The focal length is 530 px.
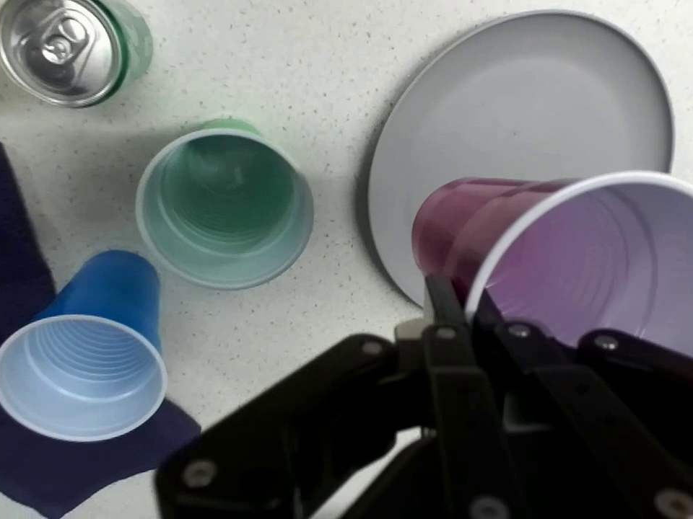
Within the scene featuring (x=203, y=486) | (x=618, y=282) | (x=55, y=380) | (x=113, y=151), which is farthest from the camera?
(x=113, y=151)

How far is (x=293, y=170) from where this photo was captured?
29.3 centimetres

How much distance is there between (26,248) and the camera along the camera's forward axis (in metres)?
0.377

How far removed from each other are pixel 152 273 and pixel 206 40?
17.0 cm

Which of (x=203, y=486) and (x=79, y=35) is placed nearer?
(x=203, y=486)

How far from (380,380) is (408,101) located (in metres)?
0.306

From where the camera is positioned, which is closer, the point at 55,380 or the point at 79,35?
the point at 79,35

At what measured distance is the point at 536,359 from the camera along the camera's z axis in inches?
4.49

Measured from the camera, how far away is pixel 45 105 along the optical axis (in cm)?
34.9

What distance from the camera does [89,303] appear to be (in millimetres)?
306

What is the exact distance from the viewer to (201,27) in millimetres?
346

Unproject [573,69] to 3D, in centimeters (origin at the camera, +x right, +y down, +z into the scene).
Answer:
(17.2, -14.5, 39.9)

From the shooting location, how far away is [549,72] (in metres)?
0.397

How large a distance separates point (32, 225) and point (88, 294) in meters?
0.102

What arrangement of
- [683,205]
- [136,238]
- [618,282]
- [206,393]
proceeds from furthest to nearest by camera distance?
[206,393]
[136,238]
[618,282]
[683,205]

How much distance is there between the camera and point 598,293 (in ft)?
0.722

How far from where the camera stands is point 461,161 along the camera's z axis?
0.415 meters

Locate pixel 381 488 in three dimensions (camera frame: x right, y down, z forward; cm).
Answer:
(0.6, 3.7, 8.5)

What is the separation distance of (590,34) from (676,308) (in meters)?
0.282

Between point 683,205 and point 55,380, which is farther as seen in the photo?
point 55,380

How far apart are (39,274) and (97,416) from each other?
11.8 centimetres

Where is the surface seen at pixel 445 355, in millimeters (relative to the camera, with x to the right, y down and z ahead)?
(22, 21, 117)

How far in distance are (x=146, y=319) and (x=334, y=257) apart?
0.164m
